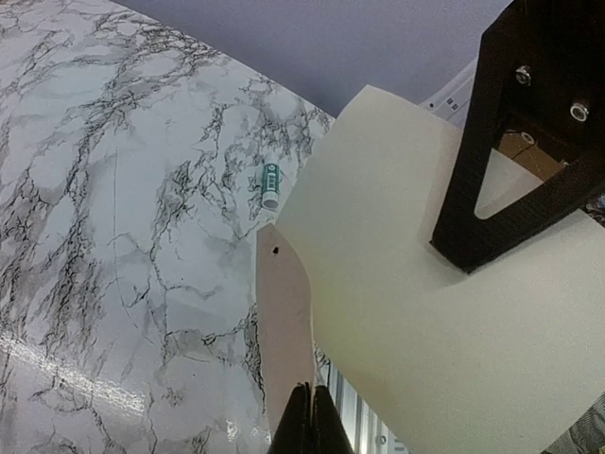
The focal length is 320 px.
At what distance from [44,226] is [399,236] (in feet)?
0.93

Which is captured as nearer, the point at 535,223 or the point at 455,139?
the point at 535,223

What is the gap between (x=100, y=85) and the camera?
0.32 m

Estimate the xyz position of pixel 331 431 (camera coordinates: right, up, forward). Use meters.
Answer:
(0.005, -0.047, 0.065)

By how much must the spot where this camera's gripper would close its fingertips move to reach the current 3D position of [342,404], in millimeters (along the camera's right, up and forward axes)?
(34, -124, 206)

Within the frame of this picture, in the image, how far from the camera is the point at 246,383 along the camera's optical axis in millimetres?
256

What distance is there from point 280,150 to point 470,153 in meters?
0.39

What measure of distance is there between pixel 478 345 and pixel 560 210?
47 mm

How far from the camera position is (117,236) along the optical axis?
0.835ft

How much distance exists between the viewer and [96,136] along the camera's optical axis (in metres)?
0.29

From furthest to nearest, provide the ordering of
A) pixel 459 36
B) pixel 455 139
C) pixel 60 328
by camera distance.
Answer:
pixel 459 36
pixel 60 328
pixel 455 139

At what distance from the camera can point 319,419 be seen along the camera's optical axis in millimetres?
71

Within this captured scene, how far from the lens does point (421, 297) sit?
0.317 ft

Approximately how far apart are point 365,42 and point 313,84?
142mm

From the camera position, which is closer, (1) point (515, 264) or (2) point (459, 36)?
(1) point (515, 264)

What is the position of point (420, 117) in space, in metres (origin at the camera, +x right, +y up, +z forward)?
(0.041, 0.042, 0.106)

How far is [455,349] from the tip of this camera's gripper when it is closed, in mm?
48

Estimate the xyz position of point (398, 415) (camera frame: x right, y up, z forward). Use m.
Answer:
(0.032, -0.064, 0.097)

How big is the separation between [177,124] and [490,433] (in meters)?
0.42

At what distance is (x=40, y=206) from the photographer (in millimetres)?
218

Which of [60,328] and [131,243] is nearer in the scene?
[60,328]

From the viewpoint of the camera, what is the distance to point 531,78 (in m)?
0.07

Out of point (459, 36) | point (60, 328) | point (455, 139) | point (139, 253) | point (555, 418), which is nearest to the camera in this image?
point (555, 418)

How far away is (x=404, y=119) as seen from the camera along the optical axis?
109 millimetres

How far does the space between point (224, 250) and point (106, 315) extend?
0.443 ft

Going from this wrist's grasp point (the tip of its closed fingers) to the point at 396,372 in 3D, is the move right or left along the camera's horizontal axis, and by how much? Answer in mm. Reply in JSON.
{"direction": "right", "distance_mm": 29}

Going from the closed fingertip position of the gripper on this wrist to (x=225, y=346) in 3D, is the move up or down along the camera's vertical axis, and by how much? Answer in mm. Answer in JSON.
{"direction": "down", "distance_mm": 47}
